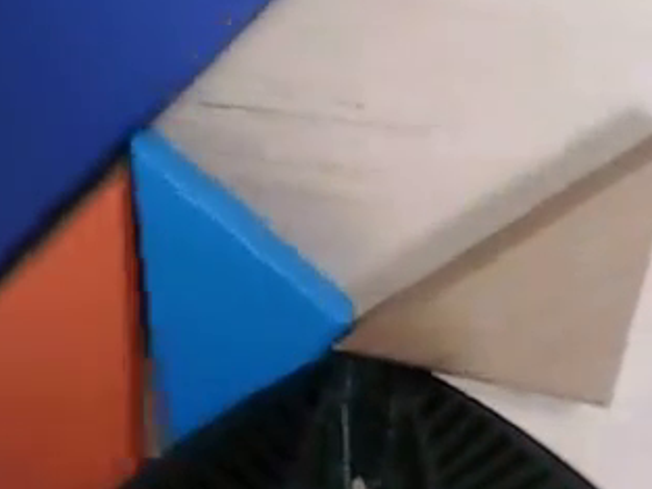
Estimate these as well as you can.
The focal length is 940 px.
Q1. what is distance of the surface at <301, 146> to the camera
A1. 12.2 centimeters

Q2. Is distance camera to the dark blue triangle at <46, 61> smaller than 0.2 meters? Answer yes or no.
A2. yes

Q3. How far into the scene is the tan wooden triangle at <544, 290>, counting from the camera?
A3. 11.9 centimeters

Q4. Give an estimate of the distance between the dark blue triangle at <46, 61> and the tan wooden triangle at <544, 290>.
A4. 6.8 centimeters

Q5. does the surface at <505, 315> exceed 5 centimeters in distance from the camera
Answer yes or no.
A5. yes

